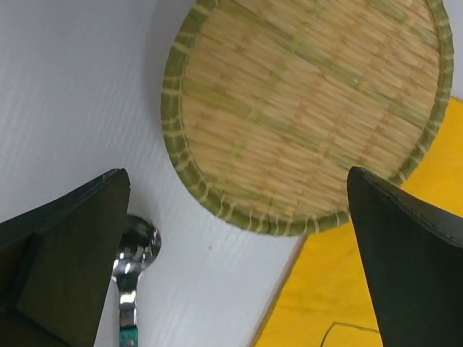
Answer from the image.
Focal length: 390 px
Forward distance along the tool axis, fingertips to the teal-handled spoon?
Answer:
The teal-handled spoon is 0.9 cm ahead.
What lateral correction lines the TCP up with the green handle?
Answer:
7.2 cm left to line up with the green handle.
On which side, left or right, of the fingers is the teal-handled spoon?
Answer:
Should be left.
